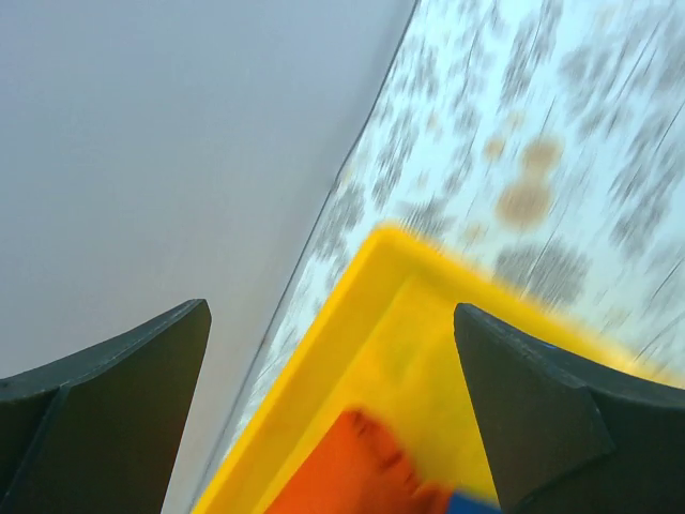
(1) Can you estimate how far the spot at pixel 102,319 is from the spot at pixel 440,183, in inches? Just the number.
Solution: 11.7
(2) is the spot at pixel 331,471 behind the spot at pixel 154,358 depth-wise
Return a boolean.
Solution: true
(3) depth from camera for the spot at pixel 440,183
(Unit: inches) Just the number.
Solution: 14.4
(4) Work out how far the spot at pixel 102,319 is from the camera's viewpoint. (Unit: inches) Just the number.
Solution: 12.6
